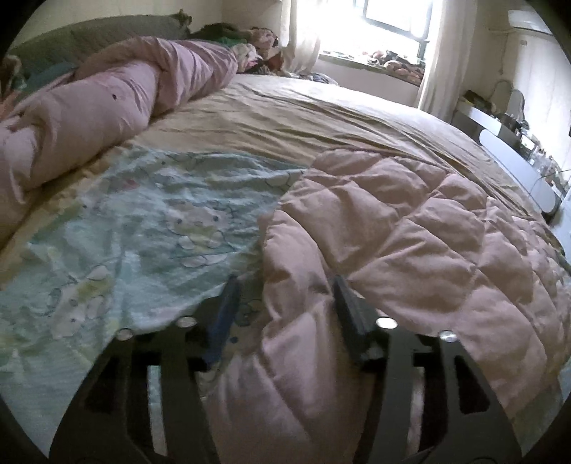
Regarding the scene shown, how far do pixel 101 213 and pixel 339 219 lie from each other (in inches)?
12.83

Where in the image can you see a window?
[392,21]

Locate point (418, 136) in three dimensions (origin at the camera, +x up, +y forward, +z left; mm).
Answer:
(314, 609, -454)

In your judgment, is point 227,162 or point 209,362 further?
point 227,162

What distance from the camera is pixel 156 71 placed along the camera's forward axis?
16.56 inches

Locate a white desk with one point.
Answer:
[514,157]

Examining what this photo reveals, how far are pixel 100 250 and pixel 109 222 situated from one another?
49 mm

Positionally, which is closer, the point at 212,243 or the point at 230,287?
the point at 230,287

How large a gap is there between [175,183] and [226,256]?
170mm

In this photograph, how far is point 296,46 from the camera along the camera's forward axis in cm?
164.8

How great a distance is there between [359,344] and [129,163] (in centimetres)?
44.4

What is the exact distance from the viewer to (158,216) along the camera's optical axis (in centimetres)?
25.5

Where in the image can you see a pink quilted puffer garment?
(410, 228)

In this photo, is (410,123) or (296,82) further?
(296,82)

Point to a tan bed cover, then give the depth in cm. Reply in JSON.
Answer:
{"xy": [303, 118], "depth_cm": 56.1}

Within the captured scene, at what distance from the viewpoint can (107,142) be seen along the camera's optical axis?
0.357 m

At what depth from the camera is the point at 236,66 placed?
2.424ft

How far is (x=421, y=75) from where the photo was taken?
5.540 ft

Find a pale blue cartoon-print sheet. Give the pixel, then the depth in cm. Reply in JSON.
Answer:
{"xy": [142, 221], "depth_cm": 24.5}

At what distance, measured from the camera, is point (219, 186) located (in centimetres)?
30.3

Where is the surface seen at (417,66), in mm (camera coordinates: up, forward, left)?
(1835, 1655, -1495)

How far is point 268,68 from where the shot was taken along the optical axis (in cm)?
147.0

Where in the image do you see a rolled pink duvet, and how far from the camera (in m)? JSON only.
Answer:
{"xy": [118, 96], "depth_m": 0.319}
